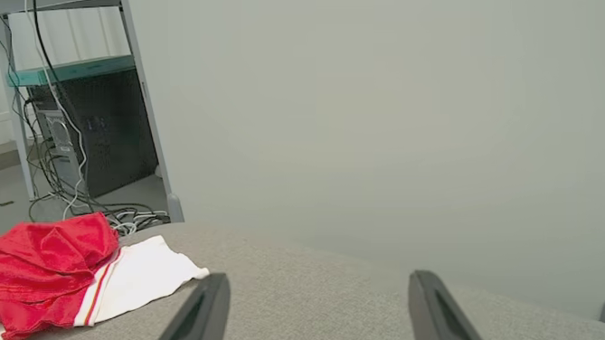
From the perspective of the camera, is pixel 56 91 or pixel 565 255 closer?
pixel 565 255

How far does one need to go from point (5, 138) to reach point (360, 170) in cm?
261.8

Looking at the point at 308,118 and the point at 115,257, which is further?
the point at 308,118

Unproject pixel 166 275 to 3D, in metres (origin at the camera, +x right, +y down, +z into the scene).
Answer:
(-0.146, 0.112, 0.468)

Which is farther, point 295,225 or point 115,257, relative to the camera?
point 295,225

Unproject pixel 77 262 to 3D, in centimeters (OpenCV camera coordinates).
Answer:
(-24.2, 9.9, 47.3)

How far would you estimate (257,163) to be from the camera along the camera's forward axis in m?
0.934

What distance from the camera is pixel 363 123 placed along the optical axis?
758 mm

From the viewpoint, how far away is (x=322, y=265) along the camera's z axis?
0.495m

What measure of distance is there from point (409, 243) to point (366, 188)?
0.400 feet

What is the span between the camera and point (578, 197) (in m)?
0.589

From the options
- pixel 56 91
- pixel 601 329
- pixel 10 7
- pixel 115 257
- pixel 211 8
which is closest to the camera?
pixel 601 329

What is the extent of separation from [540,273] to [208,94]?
2.288 feet

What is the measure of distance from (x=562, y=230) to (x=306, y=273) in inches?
15.26

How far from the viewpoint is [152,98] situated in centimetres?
106.1

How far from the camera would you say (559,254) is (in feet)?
2.038

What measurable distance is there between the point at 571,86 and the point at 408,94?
0.218 metres

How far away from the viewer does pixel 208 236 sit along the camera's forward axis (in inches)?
23.36

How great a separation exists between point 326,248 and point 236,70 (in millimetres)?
380

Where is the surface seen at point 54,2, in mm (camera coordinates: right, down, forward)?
(-675, -450, 1310)

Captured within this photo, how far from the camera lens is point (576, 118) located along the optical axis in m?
0.570

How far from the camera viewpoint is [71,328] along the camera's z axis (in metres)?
0.395

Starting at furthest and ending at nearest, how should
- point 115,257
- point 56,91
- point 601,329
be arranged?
point 56,91
point 115,257
point 601,329
